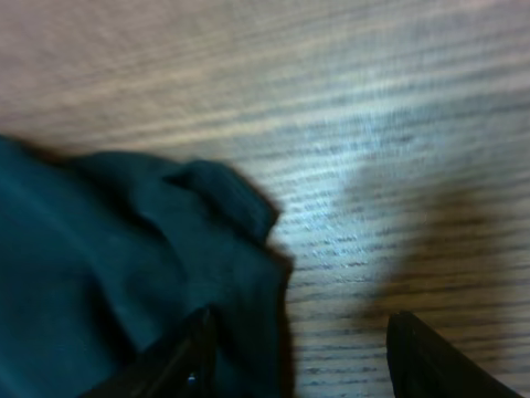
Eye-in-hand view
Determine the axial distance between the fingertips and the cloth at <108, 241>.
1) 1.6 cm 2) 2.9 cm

2

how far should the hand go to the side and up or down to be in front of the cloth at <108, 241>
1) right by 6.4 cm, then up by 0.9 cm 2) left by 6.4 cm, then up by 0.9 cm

2

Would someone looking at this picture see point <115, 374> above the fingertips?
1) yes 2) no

2

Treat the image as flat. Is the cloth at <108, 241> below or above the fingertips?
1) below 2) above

2

